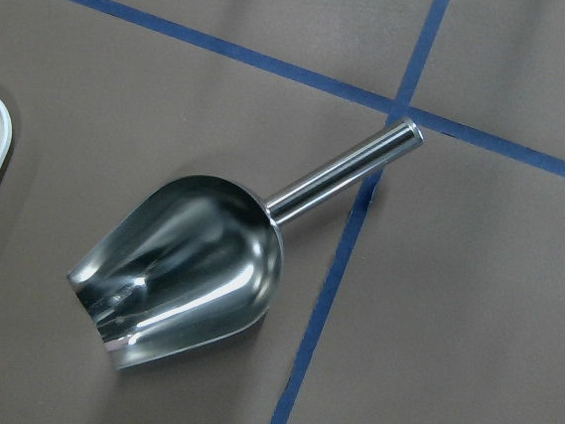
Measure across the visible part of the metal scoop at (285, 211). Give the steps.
Actual size: about 23.9 cm
Opposite edges: (93, 318), (421, 137)
Apparent size = sqrt((421 - 93)^2 + (318 - 137)^2) = 375 px
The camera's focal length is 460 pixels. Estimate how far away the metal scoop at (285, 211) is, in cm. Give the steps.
Depth = focal length * actual size / apparent size = 460 * 23.9 / 375 = 29.3 cm
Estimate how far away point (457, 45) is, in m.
0.306
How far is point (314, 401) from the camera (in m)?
0.301
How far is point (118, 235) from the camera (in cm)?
29.0
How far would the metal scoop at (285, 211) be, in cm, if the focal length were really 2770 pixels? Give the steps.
Depth = focal length * actual size / apparent size = 2770 * 23.9 / 375 = 176.5 cm
